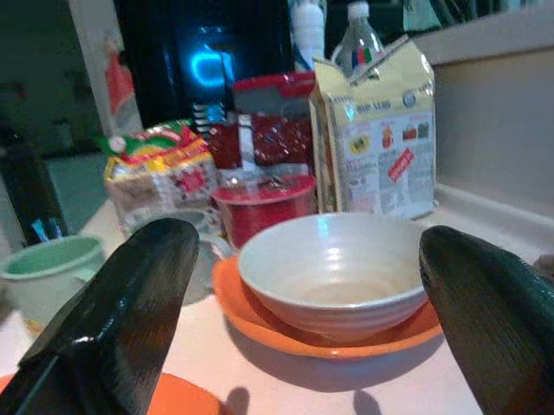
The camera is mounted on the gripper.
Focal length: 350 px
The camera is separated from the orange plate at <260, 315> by 26.4 cm.
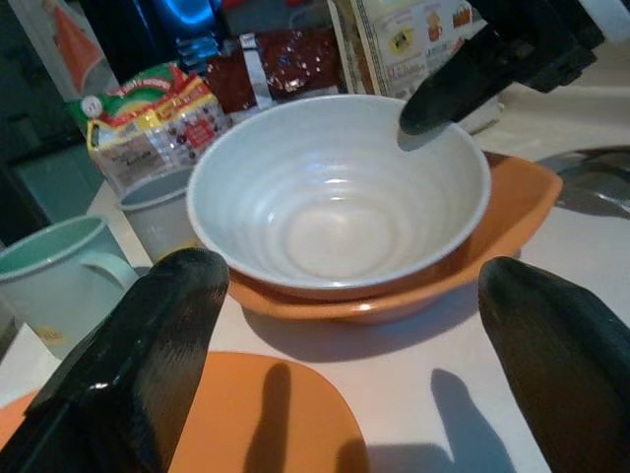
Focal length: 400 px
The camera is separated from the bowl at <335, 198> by 27.8 cm.
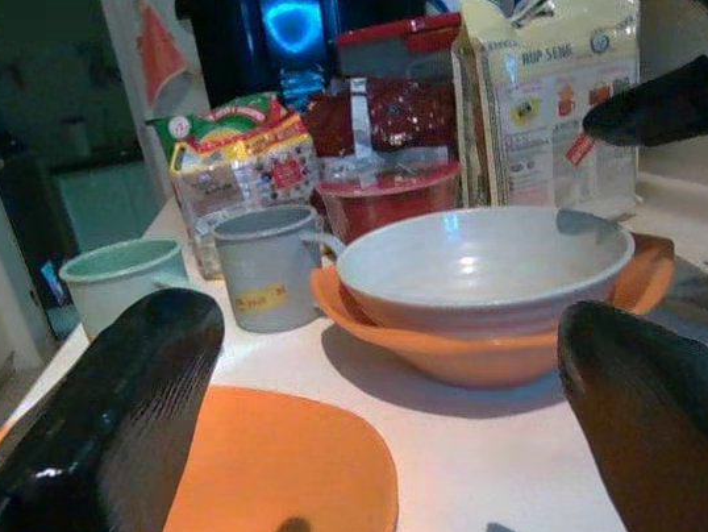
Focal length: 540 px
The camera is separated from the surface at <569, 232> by 34.5 cm.
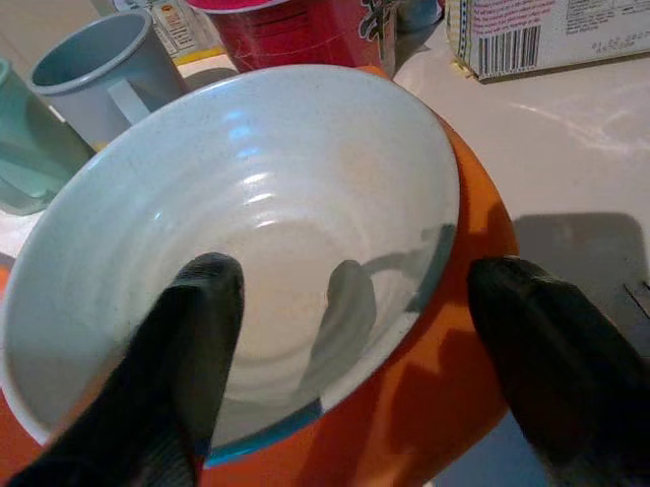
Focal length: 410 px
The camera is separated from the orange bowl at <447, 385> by 9.4 cm.
